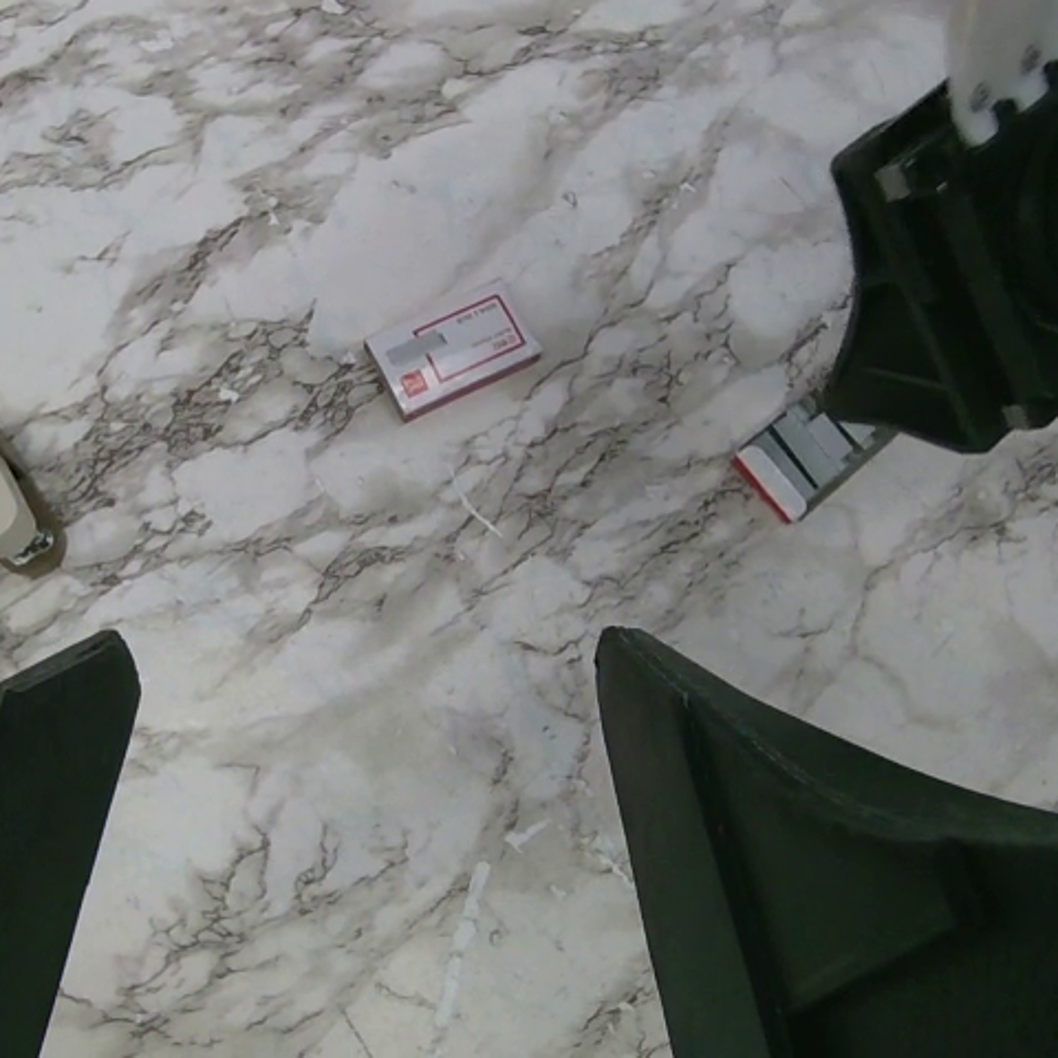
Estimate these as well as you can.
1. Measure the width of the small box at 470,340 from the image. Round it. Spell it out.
four centimetres
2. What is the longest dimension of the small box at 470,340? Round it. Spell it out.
six centimetres
